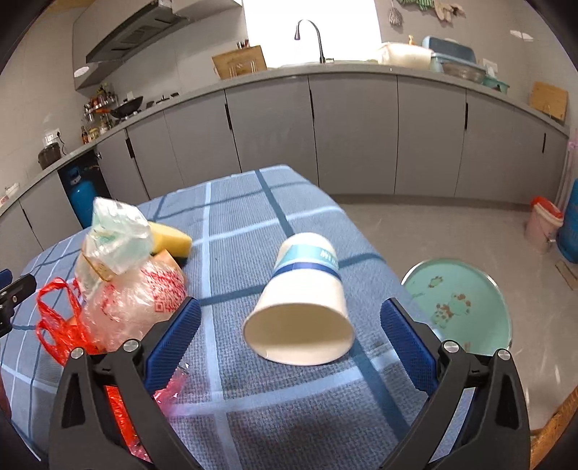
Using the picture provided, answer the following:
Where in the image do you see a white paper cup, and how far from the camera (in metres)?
[302,306], 0.116 metres

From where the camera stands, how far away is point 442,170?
974 mm

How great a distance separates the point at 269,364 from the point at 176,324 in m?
0.09

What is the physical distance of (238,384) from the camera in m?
0.13

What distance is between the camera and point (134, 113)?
1.16 m

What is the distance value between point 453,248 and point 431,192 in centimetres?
38.7

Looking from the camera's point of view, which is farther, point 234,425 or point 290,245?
point 290,245

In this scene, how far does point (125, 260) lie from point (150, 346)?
0.09 meters

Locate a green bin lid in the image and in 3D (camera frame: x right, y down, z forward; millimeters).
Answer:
(459,300), at (330, 121, 328)

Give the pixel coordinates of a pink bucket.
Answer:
[544,223]

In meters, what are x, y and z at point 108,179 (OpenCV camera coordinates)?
(-1.506, -0.487, 1.352)

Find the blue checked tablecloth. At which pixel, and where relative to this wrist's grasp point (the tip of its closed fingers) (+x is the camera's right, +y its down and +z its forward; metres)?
(234,223), offset (-0.077, -0.055, 0.172)

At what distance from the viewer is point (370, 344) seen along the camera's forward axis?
141 millimetres

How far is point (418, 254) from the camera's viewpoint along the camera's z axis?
86.7 cm

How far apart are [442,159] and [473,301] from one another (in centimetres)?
96.4

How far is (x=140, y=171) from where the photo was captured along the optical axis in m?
1.28

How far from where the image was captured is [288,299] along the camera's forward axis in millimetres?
114

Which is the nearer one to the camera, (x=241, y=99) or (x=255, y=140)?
(x=241, y=99)

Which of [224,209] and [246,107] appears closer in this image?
[224,209]

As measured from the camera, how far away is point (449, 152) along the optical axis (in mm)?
902

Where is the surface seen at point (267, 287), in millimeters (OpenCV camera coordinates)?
(-14, 32, 139)
